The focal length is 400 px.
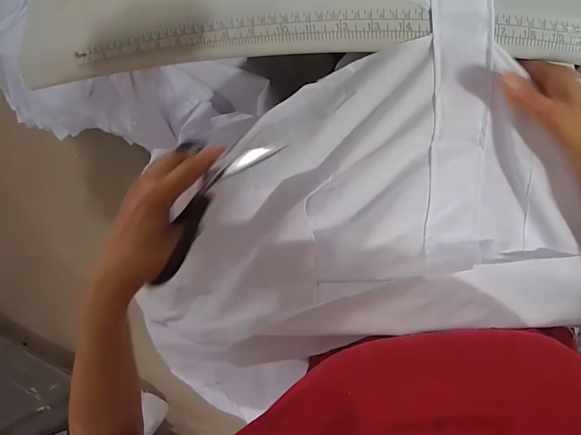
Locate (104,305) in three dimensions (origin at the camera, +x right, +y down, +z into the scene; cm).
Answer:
(-15.3, 7.1, 29.3)

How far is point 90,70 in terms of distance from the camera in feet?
1.26

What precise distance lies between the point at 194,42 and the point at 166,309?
35.4 centimetres

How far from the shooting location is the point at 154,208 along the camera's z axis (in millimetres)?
302

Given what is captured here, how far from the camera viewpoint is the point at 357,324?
0.31 metres

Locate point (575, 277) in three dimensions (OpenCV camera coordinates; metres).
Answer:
(0.260, 0.060, 0.295)

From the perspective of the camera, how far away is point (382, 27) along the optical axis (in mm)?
286

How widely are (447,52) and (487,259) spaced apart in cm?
17.6

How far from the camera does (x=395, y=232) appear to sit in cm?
34.7

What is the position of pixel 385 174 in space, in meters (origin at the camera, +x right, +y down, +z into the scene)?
(0.085, -0.039, 0.352)

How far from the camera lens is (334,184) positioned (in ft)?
1.21

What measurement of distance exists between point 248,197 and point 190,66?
355mm

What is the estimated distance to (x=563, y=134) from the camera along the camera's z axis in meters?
0.24

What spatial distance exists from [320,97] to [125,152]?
108.0 cm

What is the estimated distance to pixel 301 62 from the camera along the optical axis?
0.68 meters

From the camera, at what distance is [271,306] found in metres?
0.40
